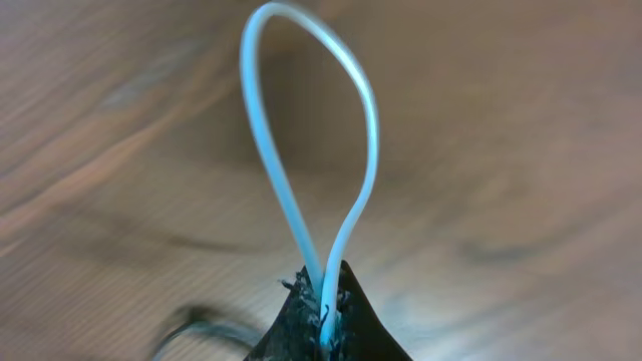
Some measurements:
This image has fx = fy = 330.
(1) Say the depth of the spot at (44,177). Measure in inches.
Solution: Looks like 8.9 in.
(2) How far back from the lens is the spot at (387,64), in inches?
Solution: Close to 9.1 in.
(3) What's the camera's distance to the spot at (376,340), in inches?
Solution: 2.3 in.
